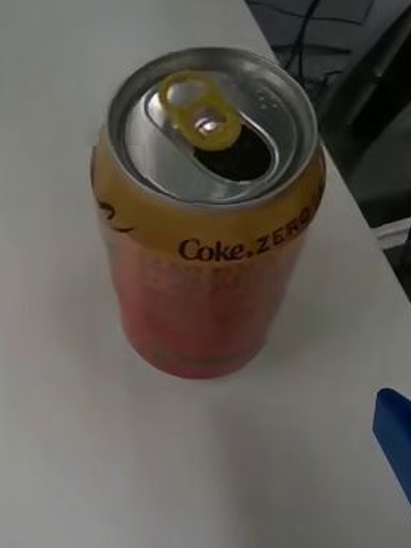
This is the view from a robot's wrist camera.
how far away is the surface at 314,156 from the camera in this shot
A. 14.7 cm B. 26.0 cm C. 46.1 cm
A
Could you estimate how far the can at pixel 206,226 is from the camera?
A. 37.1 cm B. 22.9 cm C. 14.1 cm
C
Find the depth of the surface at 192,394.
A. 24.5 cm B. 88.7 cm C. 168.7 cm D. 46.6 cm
A
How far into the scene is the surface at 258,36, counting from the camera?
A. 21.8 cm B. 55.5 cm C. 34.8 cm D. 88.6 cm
C
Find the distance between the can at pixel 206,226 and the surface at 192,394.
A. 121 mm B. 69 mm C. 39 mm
A
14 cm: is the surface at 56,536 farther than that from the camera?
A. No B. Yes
B
